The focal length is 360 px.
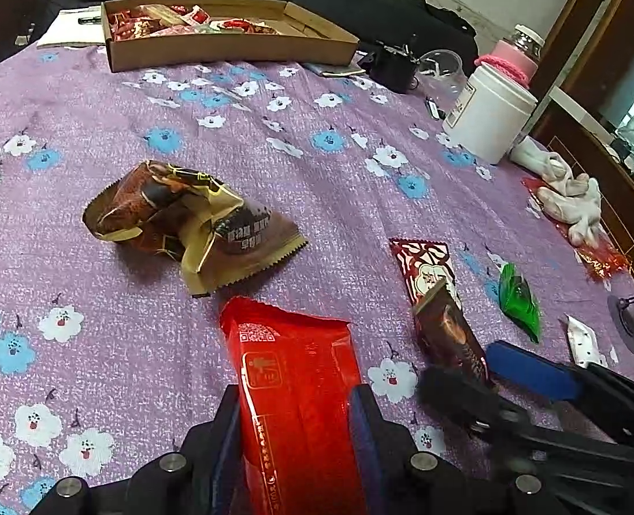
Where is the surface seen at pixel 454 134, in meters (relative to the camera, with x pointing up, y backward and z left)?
(0.148, -0.381, -0.160)

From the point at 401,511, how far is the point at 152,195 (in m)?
0.14

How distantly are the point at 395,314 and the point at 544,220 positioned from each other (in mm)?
285

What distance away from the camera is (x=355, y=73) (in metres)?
0.42

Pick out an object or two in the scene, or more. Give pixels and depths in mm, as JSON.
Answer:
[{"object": "purple flower-print tablecloth", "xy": [95, 115], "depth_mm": 214}, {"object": "white cylindrical tub", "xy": [488, 112], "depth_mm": 342}]

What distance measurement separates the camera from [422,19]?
1.16 meters

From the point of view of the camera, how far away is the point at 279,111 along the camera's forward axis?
0.28 meters

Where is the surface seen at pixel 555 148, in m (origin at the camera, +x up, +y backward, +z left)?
(0.437, -1.072, -0.885)

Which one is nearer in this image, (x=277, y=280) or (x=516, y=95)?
(x=277, y=280)

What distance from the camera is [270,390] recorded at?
111 millimetres

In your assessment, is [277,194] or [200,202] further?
[277,194]

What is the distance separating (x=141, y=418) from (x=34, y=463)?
48 millimetres

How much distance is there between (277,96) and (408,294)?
0.21 metres

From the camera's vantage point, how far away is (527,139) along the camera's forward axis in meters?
0.43

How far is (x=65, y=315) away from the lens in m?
0.12

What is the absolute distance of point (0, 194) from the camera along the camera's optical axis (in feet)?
0.47

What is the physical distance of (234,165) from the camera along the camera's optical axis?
0.710ft

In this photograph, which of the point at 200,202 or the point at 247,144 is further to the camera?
the point at 247,144
